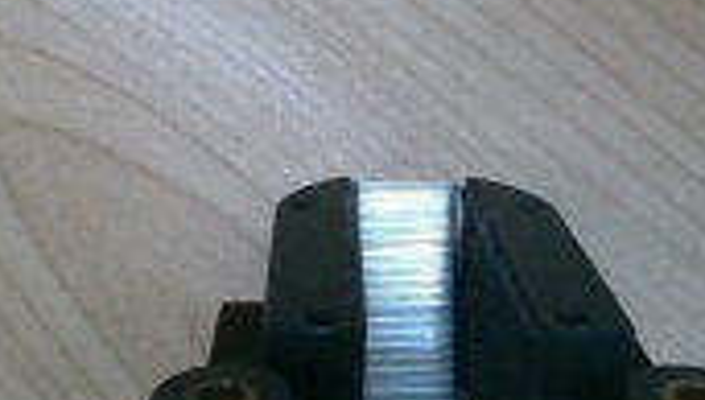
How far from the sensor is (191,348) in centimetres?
11.2

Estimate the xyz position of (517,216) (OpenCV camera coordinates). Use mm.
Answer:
(16, 2, 90)

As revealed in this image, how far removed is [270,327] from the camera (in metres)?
0.074

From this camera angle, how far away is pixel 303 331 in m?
0.073

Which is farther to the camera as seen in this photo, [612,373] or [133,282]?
[133,282]

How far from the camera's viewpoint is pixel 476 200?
0.094 metres

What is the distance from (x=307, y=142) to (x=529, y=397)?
54 millimetres

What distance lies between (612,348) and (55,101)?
81 mm

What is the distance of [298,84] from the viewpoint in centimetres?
12.0

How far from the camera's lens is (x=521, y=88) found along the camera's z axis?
0.393 feet

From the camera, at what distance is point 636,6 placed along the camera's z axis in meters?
0.122

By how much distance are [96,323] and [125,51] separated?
0.037 m

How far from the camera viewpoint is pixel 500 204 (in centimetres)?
9.2

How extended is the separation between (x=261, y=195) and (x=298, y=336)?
0.149 feet

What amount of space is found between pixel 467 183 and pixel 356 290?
3.3 centimetres

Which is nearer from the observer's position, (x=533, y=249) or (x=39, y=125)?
(x=533, y=249)

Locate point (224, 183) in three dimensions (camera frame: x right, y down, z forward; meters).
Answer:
(-0.017, -0.002, 0.117)

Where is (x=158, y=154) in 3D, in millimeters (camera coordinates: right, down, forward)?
(-26, -6, 118)

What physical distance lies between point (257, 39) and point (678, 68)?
0.057m

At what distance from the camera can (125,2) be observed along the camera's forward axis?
0.405 ft
